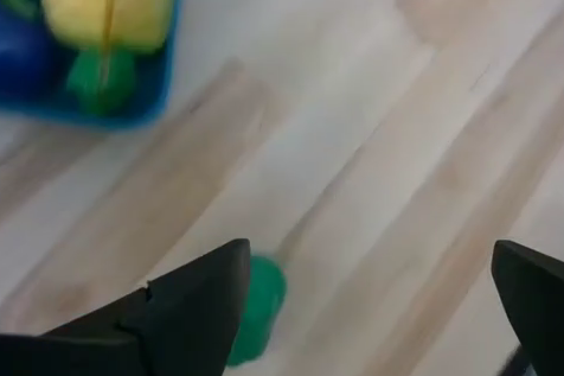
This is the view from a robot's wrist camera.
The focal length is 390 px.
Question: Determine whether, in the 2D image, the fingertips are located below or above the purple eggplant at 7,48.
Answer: below

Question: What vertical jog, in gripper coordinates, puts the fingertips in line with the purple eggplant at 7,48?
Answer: up 0.057 m

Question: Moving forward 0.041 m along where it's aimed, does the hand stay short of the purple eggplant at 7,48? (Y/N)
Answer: Y

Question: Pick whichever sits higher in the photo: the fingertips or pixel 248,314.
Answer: the fingertips

